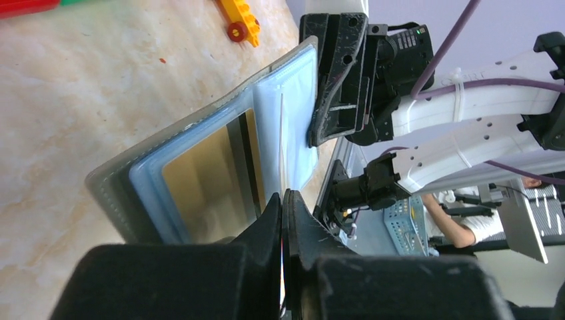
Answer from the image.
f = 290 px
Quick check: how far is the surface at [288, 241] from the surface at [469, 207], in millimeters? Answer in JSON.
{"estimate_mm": 1511}
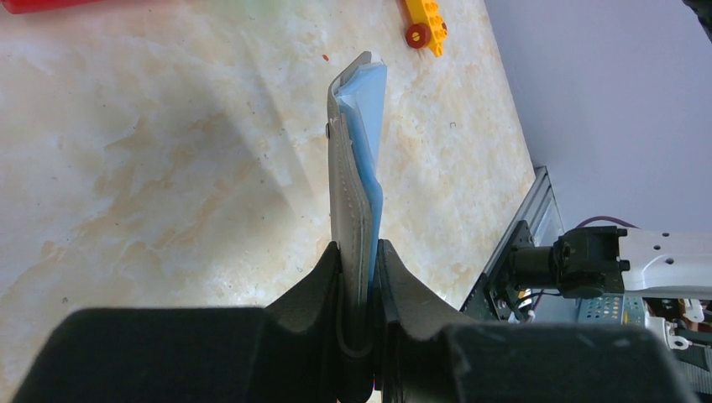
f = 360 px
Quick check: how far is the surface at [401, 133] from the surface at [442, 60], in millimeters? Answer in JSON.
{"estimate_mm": 167}
